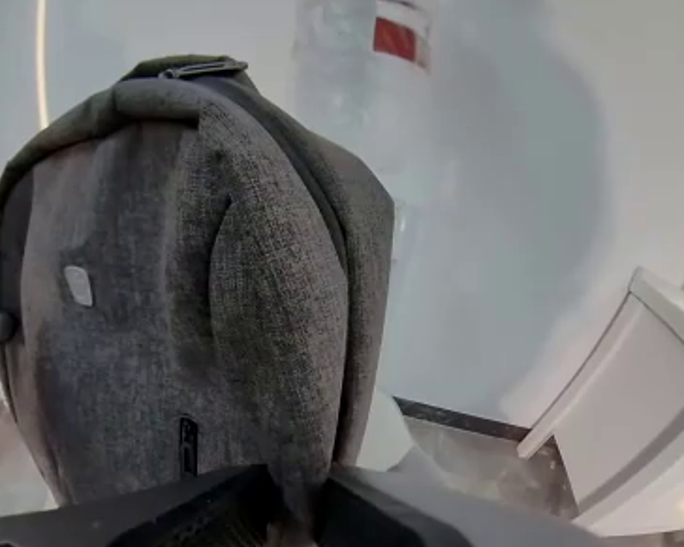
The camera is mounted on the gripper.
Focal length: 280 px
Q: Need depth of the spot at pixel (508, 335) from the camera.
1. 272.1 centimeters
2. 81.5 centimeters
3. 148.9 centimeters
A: 2.
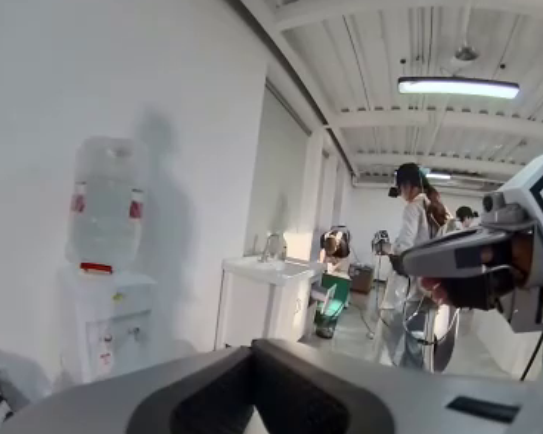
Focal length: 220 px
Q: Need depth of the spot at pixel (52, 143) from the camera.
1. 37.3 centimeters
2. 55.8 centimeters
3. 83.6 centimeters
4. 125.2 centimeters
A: 2.
